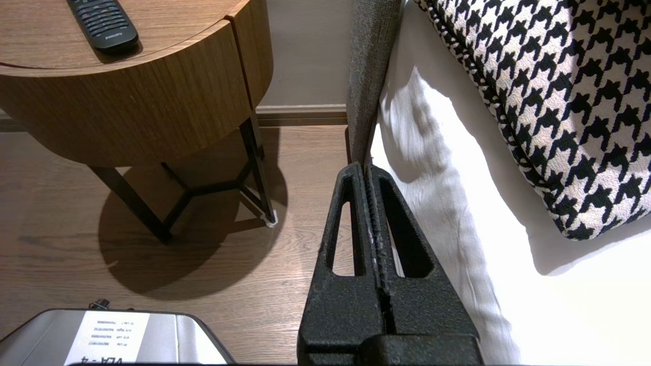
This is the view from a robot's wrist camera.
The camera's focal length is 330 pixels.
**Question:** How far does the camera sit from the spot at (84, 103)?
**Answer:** ~39.8 centimeters

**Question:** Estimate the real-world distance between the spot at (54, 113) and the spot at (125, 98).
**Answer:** ~9.1 centimeters

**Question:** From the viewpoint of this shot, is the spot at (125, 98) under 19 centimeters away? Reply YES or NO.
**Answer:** NO

